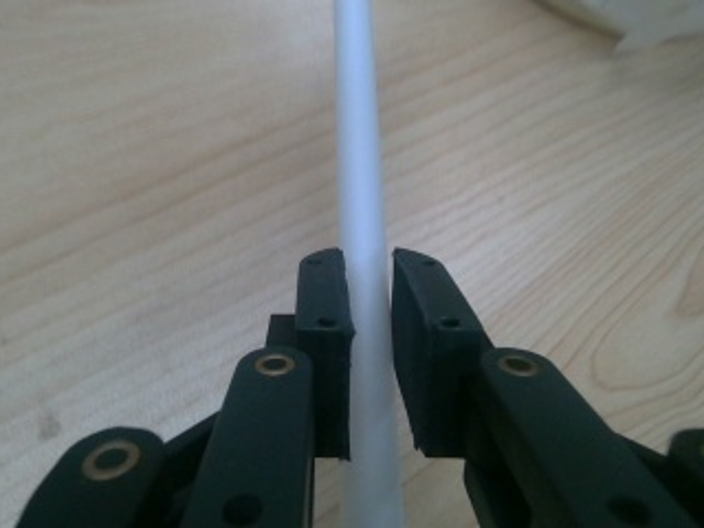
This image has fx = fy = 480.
**Question:** Where in the image do you see the white rod, and how far from the camera (in cm)?
**Answer:** (361, 166), 11 cm

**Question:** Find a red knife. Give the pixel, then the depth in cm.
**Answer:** Not in frame

**Question:** Where along the depth axis is the surface at (568, 249), counting from the camera? Roughly is fine.
**Answer:** 18 cm

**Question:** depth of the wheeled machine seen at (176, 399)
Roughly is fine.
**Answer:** No wheeled machine visible

